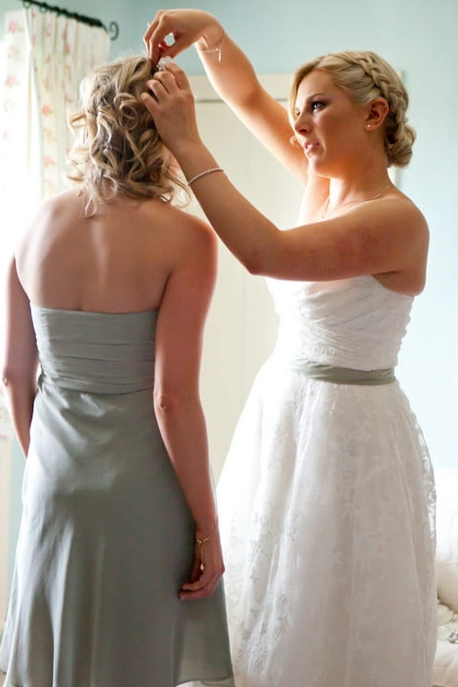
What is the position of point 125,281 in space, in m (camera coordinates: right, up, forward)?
(-0.18, 0.11, 1.65)

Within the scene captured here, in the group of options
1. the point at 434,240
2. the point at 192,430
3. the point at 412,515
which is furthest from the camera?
the point at 434,240

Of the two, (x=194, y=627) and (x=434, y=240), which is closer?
(x=194, y=627)

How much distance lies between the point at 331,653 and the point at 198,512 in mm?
460

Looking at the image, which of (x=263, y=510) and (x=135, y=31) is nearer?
(x=263, y=510)

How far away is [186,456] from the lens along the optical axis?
1.70 m

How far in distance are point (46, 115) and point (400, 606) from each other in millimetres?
2342

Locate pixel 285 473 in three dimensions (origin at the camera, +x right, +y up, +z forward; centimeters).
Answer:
(12, -27, 197)

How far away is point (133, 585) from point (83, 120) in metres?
0.85

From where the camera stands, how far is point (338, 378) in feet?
6.44

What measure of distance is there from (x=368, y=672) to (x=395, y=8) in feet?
9.10

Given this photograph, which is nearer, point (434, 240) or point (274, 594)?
point (274, 594)

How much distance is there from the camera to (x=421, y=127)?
3.78 meters

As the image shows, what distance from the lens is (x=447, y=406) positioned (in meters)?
3.82

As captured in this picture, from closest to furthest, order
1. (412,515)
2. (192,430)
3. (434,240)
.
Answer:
(192,430) → (412,515) → (434,240)

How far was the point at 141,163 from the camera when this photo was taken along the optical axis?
167 centimetres

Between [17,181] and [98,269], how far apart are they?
190cm

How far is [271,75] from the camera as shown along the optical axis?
13.1 feet

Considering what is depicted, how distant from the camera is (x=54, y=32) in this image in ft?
11.5

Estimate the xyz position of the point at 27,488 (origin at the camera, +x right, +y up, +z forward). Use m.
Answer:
(-0.39, -0.28, 1.82)

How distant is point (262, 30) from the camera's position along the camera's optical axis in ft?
13.2

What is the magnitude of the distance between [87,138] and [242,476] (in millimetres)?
841

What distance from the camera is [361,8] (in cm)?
383
